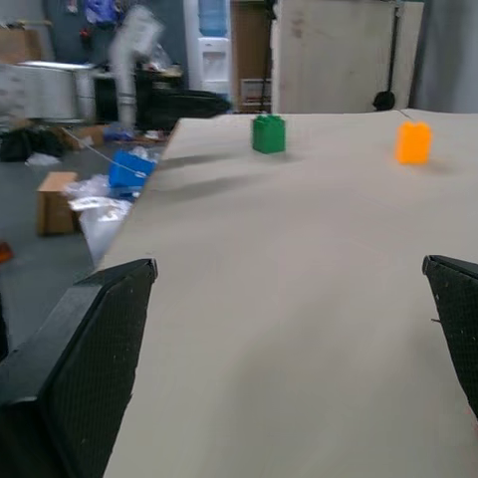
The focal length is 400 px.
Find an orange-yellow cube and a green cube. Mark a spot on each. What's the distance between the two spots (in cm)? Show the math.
Orange-yellow cube: at (413, 134), depth ~ 44.1 cm
Green cube: at (267, 126), depth ~ 45.9 cm
Gap across the image ~ 16.5 cm
Depth gap = 45.9 - 44.1 = 1.8 cm
Distance = sqrt(gap across the image**2 + depth gap**2) = sqrt(16.5**2 + 1.8**2) = 16.6 cm
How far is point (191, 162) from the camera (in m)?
0.461
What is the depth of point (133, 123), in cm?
39.7
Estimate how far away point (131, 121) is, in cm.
39.5
